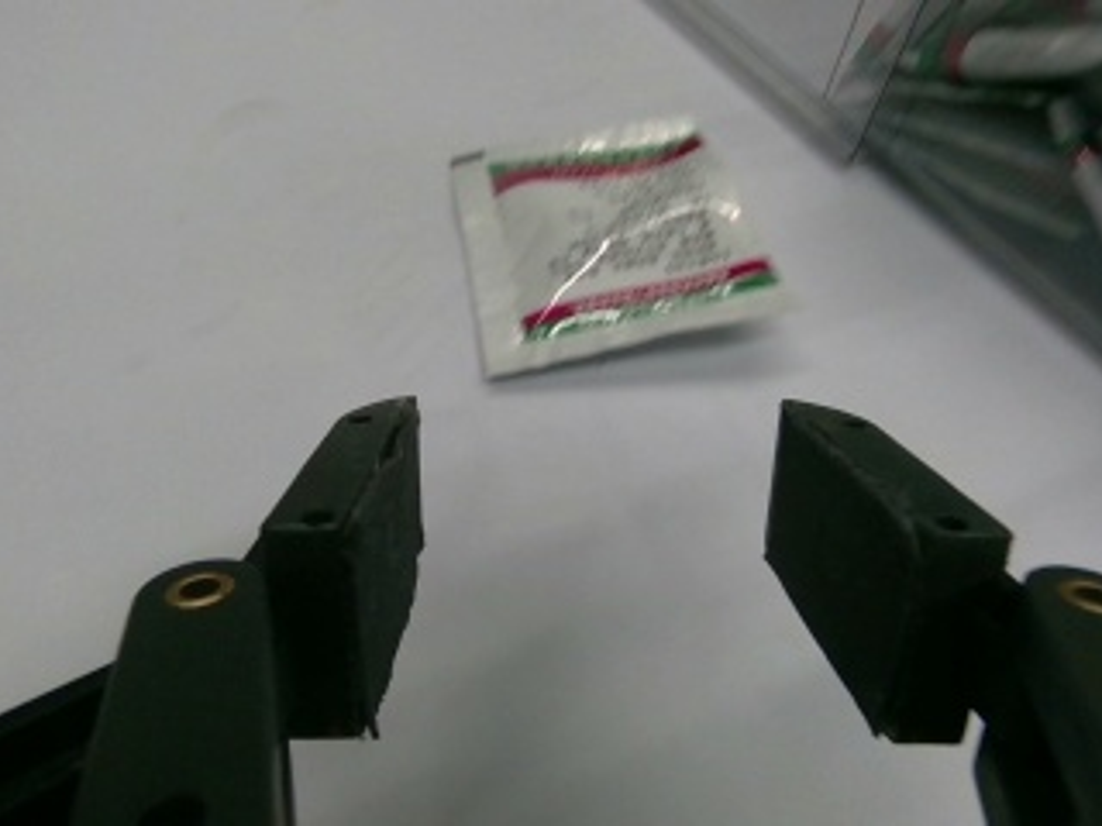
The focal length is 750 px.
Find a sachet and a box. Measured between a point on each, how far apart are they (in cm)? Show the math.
Sachet: at (614, 242), depth ≈ 18.8 cm
Box: at (1072, 156), depth ≈ 17.2 cm
Offset across the image ≈ 10.6 cm
Depth offset = 18.8 − 17.2 = 1.6 cm
Straight-line distance = √(offset across the image² + depth offset²) = √(10.6² + 1.6²) = 10.7 cm
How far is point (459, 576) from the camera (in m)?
0.139
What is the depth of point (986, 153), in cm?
19.0
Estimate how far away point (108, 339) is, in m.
0.167
